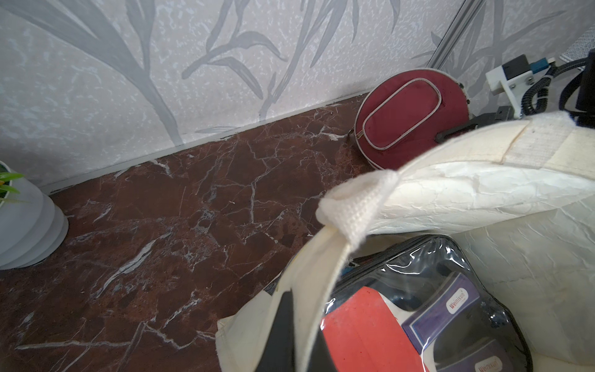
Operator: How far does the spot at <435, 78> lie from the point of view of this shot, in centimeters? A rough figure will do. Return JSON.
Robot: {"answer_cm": 40}
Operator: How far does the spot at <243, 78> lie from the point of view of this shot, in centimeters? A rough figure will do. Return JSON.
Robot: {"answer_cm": 44}
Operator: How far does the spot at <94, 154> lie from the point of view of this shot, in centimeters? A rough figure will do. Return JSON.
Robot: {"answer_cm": 40}
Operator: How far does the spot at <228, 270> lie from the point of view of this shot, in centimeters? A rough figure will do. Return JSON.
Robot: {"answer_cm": 34}
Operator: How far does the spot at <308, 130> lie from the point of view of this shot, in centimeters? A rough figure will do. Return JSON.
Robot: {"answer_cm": 51}
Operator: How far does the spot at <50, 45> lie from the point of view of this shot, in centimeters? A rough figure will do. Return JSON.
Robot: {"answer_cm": 27}
